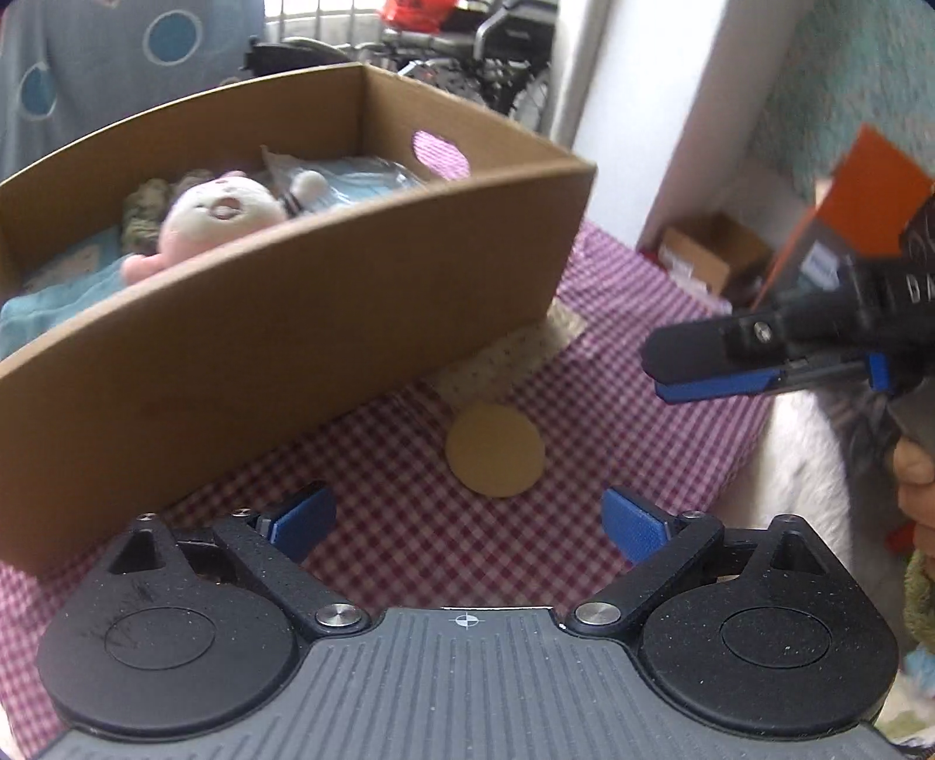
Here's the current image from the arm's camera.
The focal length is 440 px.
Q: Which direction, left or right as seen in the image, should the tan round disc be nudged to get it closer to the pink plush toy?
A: Left
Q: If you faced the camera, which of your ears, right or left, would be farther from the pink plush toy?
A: Left
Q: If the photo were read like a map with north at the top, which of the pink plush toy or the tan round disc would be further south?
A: The tan round disc
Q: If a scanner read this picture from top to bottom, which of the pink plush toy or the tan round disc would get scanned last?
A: The tan round disc
